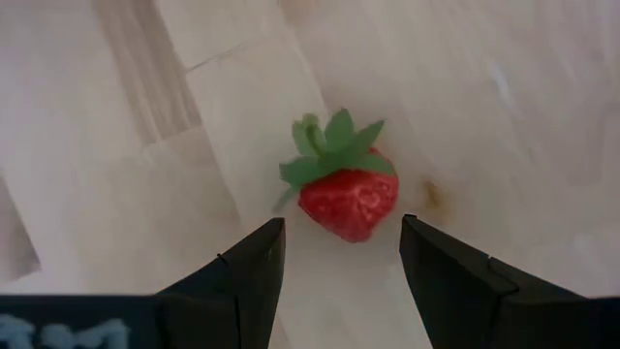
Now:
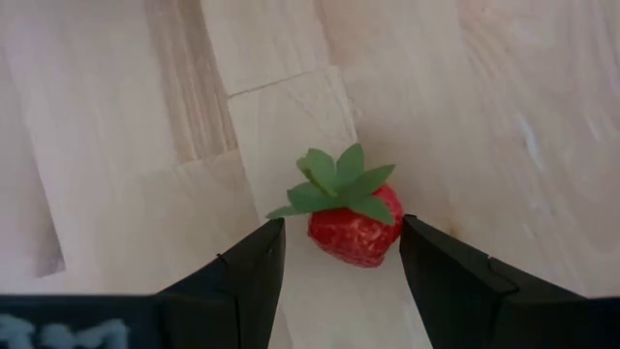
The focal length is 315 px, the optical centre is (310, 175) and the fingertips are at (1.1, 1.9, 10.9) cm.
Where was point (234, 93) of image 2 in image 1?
[193, 66]
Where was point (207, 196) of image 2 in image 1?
[177, 178]
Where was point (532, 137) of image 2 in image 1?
[503, 81]
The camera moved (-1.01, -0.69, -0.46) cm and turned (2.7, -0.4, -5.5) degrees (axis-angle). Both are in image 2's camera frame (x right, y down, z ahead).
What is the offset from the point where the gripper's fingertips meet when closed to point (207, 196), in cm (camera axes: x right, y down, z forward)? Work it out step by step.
In image 1: (177, 178)
Lens distortion: small
Without the rotation = (177, 178) rotated by (-2.7, 0.4, 5.5) degrees = (179, 180)
Parallax in x = 179 − 207 = -28 px
Pixels from centre = 179 − 310 = -131 px
Depth = (focal length × move right − pixels from centre × move ahead) / parallax = (315 × (-1.01) − (-131) × (-0.46)) / (-28) = (-318.15 − 60.26) / (-28) = -378.41 / (-28) = 13.5 cm
Right of the camera = (x − centre x) × depth / focal length = (207 − 310) × 13.5 / 315 = -4.4 cm
Down from the camera = (y − centre y) × depth / focal length = (196 − 175) × 13.5 / 315 = 0.9 cm
Offset = (right, down, depth) − fingertips = (-4.4, 0.9, 13.5) − (1.1, 1.9, 10.9) = (-5.5, -1.0, 2.6) cm
Between the fingers? no
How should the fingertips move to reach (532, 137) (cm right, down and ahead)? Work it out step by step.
In image 1: (503, 81)
Lens distortion: small
Without the rotation = (503, 81) rotated by (-2.7, 0.4, 5.5) degrees = (511, 115)
Parallax in y = 115 − 137 = -22 px
Pixels from centre = 115 − 175 = -60 px
Depth = (focal length × move down − pixels from centre × move ahead) / parallax = (315 × (-0.69) − (-60) × (-0.46)) / (-22) = (-217.35 − 27.6) / (-22) = -244.95 / (-22) = 11.1 cm
Right of the camera = (x − centre x) × depth / focal length = (532 − 310) × 11.1 / 315 = 7.8 cm
Down from the camera = (y − centre y) × depth / focal length = (137 − 175) × 11.1 / 315 = -1.3 cm
Offset = (right, down, depth) − fingertips = (7.8, -1.3, 11.1) − (1.1, 1.9, 10.9) = (6.7, -3.2, 0.2) cm
Between the fingers? no
